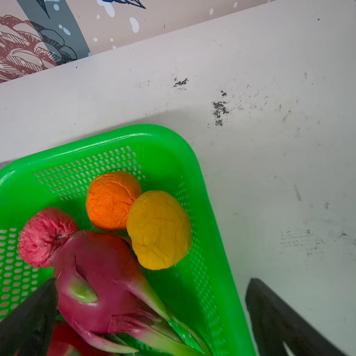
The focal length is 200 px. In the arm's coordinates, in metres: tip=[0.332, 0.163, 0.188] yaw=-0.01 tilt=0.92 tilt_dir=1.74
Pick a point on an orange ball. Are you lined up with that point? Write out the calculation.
Orange ball: at (111, 200)
Spot straight below the gripper: (184, 280)
Offset right in the image ≈ -0.073 m
Offset up in the image ≈ 0.077 m
Image right, in the arm's axes = (cos(yaw), sin(yaw)) = (cos(-0.01), sin(-0.01)) = (1.000, -0.010)
Image up, in the arm's axes = (-sin(yaw), cos(yaw)) = (0.010, 1.000)
Move = offset right · image right + offset up · image up = -0.073 · (1.000, -0.010) + 0.077 · (0.010, 1.000) = (-0.072, 0.078) m
Target = tip + move = (0.332, 0.163) + (-0.072, 0.078) = (0.260, 0.241) m
Length of the move = √((-0.072)² + 0.078²) = 0.106 m
Lined up (within 0.02 m)? 0.106 ≥ 0.02, so no
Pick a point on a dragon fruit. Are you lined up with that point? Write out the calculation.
Dragon fruit: at (97, 277)
Spot straight below the gripper: (184, 280)
Offset right in the image ≈ -0.074 m
Offset up in the image ≈ 0.003 m
Image right, in the arm's axes = (cos(yaw), sin(yaw)) = (cos(-0.01), sin(-0.01)) = (1.000, -0.010)
Image up, in the arm's axes = (-sin(yaw), cos(yaw)) = (0.010, 1.000)
Move = offset right · image right + offset up · image up = -0.074 · (1.000, -0.010) + 0.003 · (0.010, 1.000) = (-0.074, 0.004) m
Target = tip + move = (0.332, 0.163) + (-0.074, 0.004) = (0.258, 0.167) m
Length of the move = √((-0.074)² + 0.004²) = 0.074 m
Lined up (within 0.02 m)? 0.074 ≥ 0.02, so no
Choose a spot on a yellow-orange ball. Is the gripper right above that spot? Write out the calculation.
Yellow-orange ball: at (159, 229)
Spot straight below the gripper: (184, 280)
Offset right in the image ≈ -0.013 m
Offset up in the image ≈ 0.041 m
Image right, in the arm's axes = (cos(yaw), sin(yaw)) = (cos(-0.01), sin(-0.01)) = (1.000, -0.010)
Image up, in the arm's axes = (-sin(yaw), cos(yaw)) = (0.010, 1.000)
Move = offset right · image right + offset up · image up = -0.013 · (1.000, -0.010) + 0.041 · (0.010, 1.000) = (-0.013, 0.041) m
Target = tip + move = (0.332, 0.163) + (-0.013, 0.041) = (0.319, 0.204) m
Length of the move = √((-0.013)² + 0.041²) = 0.043 m
Lined up (within 0.02 m)? 0.043 ≥ 0.02, so no
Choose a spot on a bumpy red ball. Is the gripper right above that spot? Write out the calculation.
Bumpy red ball: at (45, 237)
Spot straight below the gripper: (184, 280)
Offset right in the image ≈ -0.155 m
Offset up in the image ≈ 0.042 m
Image right, in the arm's axes = (cos(yaw), sin(yaw)) = (cos(-0.01), sin(-0.01)) = (1.000, -0.010)
Image up, in the arm's axes = (-sin(yaw), cos(yaw)) = (0.010, 1.000)
Move = offset right · image right + offset up · image up = -0.155 · (1.000, -0.010) + 0.042 · (0.010, 1.000) = (-0.155, 0.044) m
Target = tip + move = (0.332, 0.163) + (-0.155, 0.044) = (0.177, 0.207) m
Length of the move = √((-0.155)² + 0.044²) = 0.161 m
Lined up (within 0.02 m)? 0.161 ≥ 0.02, so no
